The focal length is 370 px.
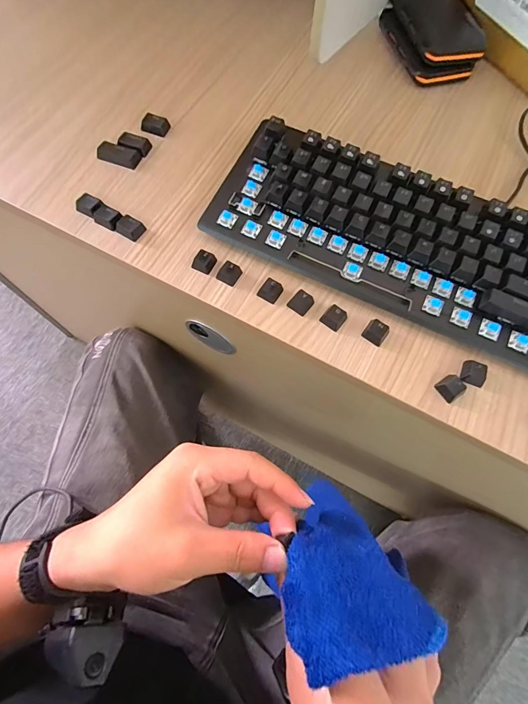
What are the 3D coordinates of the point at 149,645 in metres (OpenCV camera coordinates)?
(-0.109, 0.280, 0.347)

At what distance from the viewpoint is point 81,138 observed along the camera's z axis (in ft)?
1.24

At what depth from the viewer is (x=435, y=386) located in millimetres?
289

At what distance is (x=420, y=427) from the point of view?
678 mm

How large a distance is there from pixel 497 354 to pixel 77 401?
49.4cm

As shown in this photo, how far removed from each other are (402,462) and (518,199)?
50.5 cm

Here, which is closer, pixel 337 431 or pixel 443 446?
pixel 443 446

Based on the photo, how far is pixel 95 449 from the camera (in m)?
0.46

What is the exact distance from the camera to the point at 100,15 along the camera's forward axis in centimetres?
44.3

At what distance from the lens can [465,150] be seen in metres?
0.38

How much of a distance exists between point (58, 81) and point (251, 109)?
214mm

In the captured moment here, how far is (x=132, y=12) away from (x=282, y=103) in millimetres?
237

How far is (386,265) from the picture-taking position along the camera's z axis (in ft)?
1.01

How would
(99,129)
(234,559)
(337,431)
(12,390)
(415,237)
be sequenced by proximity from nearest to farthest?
1. (234,559)
2. (415,237)
3. (99,129)
4. (337,431)
5. (12,390)

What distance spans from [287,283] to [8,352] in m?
1.06

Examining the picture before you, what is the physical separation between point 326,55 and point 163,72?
19.7cm

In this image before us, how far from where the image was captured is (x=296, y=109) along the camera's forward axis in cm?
39.6

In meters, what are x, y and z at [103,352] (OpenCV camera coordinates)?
(-0.232, 0.000, 0.530)

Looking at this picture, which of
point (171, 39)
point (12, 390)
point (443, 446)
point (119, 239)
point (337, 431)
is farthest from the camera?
point (12, 390)

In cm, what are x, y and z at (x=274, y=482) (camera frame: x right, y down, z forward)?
(0.6, 7.9, 22.1)

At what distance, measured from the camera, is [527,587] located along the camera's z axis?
0.43m

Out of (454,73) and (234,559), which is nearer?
(234,559)
